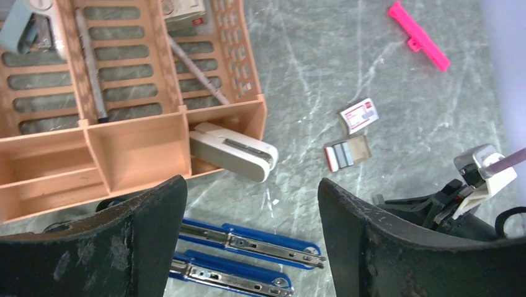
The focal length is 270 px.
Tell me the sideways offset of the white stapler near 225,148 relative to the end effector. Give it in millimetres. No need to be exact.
left: 34
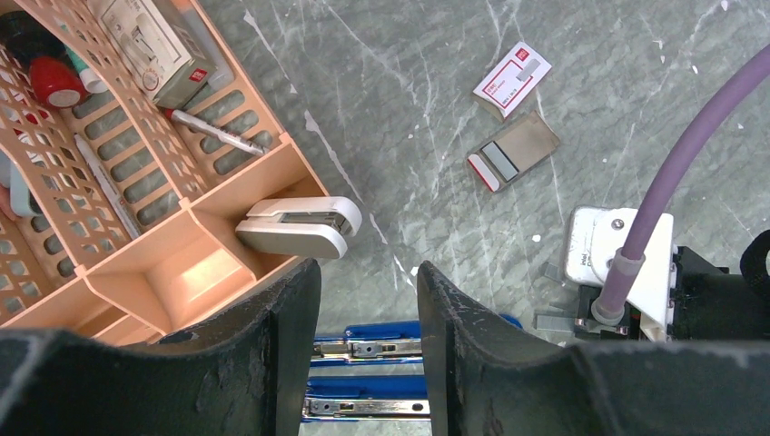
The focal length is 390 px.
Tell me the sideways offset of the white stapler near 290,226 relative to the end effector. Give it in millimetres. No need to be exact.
left: 62
